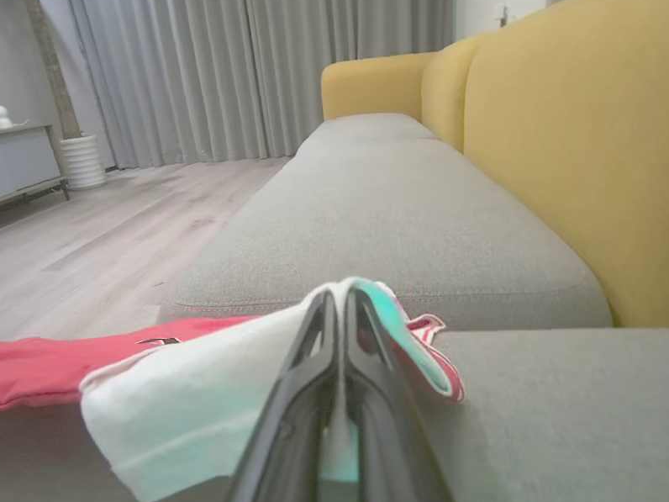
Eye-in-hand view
Of the point at (55, 224) and the point at (578, 318), the camera is farther from the point at (55, 224).
Looking through the camera, the point at (415, 268) is about 19.0 inches away.
The point at (47, 150) has a depth from the camera of 100.8 inches.
Going straight from the point at (578, 318) to the point at (65, 87) covers 137.1 inches.
In this image, the depth of the point at (65, 87) is roughly 114.3 inches.
The camera is separated from the point at (601, 44) by 20.8 inches.
The segment joining the point at (55, 224) and the point at (415, 268) has a length of 91.6 inches.
Going straight from the point at (601, 44) to the point at (47, 150) covers 116.3 inches.
